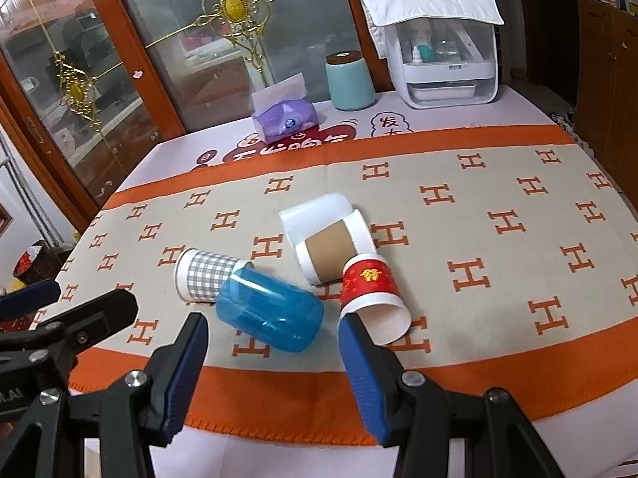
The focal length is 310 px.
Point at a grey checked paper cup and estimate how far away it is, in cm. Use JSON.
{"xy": [207, 275], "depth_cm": 35.3}
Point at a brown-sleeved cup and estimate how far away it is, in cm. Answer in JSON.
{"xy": [333, 248], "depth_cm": 32.8}
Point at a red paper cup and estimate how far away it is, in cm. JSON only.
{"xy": [373, 295], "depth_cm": 25.6}
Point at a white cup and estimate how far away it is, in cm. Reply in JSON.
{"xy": [315, 213], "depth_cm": 37.8}
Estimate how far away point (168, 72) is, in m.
0.801
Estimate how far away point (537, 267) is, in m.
0.265
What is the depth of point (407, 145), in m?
0.512
